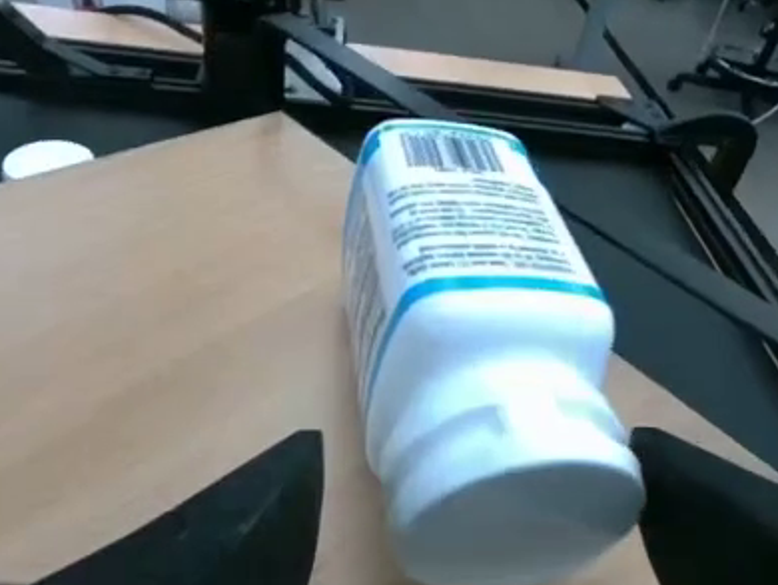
**Question:** How far is the white bottle @ [473, 340] from where the fingertips are?
**Answer:** The gap is 23 mm.

